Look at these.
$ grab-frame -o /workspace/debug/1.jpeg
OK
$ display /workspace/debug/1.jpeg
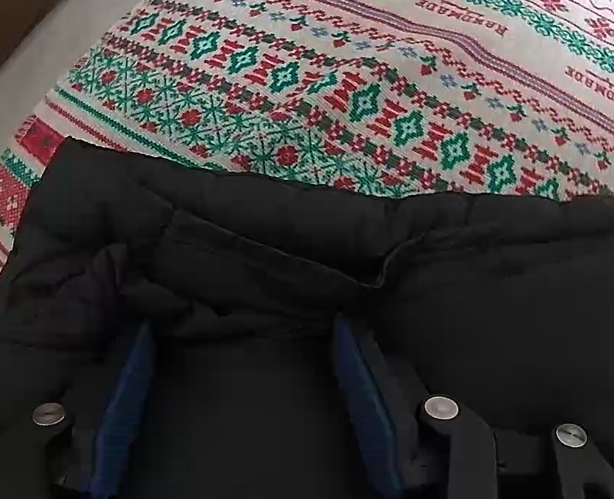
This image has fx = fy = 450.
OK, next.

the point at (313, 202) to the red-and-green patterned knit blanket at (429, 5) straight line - 0.107 m.
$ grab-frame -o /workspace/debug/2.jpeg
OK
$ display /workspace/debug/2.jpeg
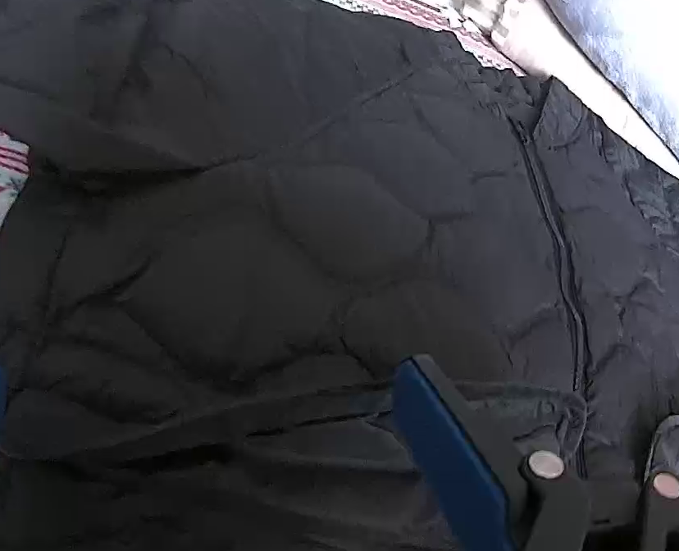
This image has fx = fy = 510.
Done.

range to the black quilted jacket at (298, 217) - 0.203 m.
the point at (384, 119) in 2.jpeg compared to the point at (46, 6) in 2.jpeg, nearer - The point at (46, 6) in 2.jpeg.
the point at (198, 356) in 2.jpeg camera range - 0.161 m.
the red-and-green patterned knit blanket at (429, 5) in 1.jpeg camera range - 0.160 m.
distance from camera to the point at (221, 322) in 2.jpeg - 0.167 m.
